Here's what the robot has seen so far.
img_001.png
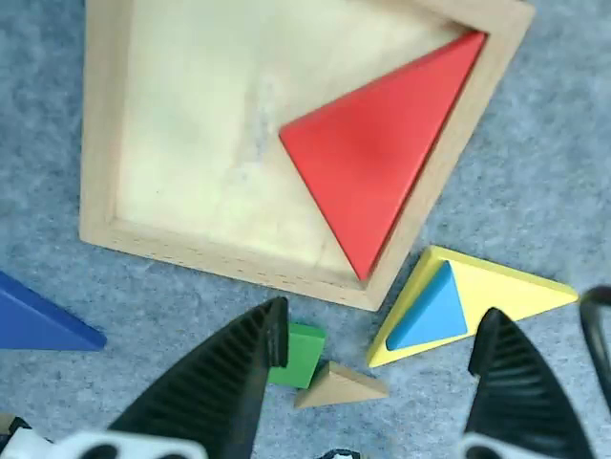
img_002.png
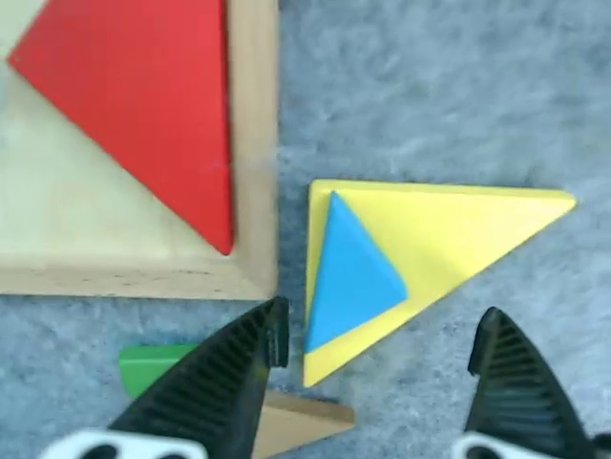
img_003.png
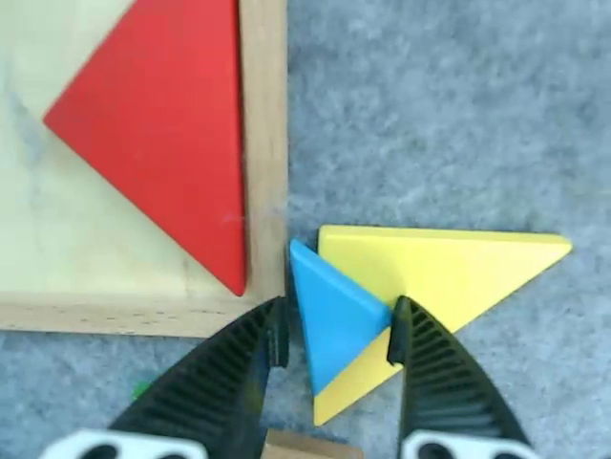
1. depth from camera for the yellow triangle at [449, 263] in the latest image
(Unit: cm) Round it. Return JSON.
{"result_cm": 11}
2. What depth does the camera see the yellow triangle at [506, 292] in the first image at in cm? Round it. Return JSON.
{"result_cm": 17}
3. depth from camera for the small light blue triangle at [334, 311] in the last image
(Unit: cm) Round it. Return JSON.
{"result_cm": 12}
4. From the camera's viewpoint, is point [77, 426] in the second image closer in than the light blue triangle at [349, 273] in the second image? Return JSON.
{"result": false}
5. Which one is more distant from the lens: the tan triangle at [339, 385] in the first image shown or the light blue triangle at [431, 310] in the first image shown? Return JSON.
{"result": "tan triangle"}
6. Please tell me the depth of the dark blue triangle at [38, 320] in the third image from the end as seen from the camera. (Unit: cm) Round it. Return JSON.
{"result_cm": 18}
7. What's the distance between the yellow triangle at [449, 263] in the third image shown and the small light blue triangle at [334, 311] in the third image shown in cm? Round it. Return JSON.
{"result_cm": 3}
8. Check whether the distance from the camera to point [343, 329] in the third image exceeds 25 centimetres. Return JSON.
{"result": false}
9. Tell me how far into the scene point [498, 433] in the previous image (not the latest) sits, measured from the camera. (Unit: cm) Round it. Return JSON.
{"result_cm": 8}
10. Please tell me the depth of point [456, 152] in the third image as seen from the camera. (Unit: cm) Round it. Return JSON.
{"result_cm": 11}
